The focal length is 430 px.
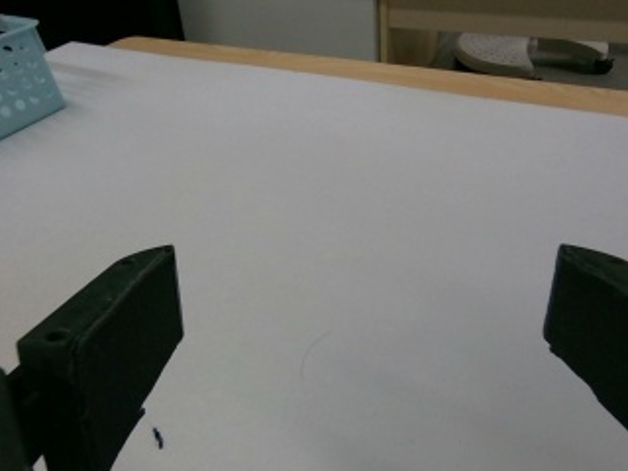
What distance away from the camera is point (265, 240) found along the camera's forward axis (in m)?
0.266

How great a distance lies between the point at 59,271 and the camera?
268 mm

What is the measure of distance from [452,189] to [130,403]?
0.248 metres

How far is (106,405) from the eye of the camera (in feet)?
0.220

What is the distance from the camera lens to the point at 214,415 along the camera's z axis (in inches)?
7.31

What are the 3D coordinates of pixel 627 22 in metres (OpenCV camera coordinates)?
(0.809, -0.551, 1.071)

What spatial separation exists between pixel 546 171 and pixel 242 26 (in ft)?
5.303

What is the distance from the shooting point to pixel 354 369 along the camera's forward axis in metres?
0.193

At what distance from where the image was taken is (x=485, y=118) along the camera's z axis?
343mm

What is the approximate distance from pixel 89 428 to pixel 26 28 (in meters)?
0.468

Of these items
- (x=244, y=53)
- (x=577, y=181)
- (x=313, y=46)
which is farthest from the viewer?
(x=313, y=46)

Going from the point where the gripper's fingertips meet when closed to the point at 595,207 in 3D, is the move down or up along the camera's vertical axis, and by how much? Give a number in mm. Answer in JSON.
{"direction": "up", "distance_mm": 24}

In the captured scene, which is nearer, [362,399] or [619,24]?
[362,399]

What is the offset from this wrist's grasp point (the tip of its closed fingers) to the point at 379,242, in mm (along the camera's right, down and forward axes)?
(27, -2, 140)

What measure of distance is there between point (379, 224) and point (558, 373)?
12.5 centimetres

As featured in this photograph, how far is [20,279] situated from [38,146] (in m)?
0.189

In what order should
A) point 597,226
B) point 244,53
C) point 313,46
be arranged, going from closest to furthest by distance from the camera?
point 597,226
point 244,53
point 313,46

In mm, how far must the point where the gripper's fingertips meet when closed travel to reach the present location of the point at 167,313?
49

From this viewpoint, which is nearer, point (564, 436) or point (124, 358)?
point (124, 358)

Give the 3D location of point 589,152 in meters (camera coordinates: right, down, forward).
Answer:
(0.193, -0.059, 0.292)

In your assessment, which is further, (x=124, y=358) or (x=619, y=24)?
(x=619, y=24)

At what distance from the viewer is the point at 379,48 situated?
4.729ft

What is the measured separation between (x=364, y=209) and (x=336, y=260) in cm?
4.8

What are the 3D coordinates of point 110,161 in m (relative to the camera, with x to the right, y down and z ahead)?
(-0.171, -0.062, 0.364)

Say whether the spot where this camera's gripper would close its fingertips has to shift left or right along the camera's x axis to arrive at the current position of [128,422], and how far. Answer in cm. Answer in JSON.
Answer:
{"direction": "left", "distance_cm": 4.4}

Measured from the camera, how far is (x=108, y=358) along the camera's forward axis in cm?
6.8

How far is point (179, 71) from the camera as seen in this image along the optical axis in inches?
19.80
